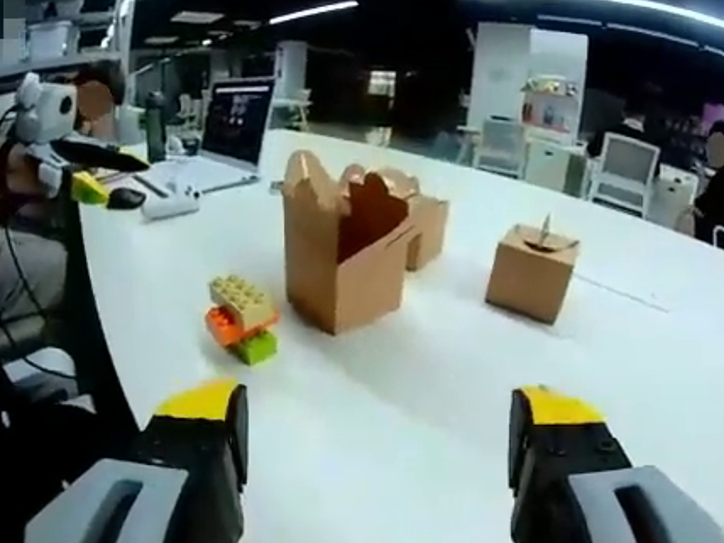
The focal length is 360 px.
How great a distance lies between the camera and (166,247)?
49.6 centimetres

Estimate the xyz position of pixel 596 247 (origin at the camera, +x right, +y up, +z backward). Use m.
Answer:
(0.471, 0.034, -0.610)

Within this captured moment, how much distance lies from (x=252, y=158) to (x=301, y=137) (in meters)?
0.807

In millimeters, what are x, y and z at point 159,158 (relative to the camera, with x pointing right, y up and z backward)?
(-704, 366, -1046)

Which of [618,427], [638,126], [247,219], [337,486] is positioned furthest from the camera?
[638,126]

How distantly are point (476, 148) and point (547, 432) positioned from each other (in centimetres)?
365.8

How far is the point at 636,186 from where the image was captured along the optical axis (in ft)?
6.472

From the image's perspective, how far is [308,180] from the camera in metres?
0.308

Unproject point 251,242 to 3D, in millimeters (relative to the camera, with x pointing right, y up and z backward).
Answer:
(-172, 42, -537)

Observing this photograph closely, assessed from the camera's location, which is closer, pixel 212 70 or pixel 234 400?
pixel 234 400

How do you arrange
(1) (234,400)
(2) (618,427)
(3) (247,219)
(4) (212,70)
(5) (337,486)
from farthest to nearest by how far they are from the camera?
(4) (212,70)
(3) (247,219)
(2) (618,427)
(5) (337,486)
(1) (234,400)

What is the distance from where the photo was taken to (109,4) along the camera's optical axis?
1936 mm

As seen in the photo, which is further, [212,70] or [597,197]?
[212,70]

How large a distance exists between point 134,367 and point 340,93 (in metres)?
5.677

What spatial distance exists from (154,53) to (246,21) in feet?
5.419

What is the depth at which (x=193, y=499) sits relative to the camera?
57 mm

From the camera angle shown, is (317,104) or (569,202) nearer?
(569,202)

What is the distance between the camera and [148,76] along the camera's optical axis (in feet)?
14.599

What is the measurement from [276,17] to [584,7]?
182.87 inches

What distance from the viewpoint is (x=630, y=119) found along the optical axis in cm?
197.0

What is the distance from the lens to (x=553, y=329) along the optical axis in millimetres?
379

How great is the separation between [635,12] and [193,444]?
532.5cm

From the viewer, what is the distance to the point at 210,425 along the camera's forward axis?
0.085m
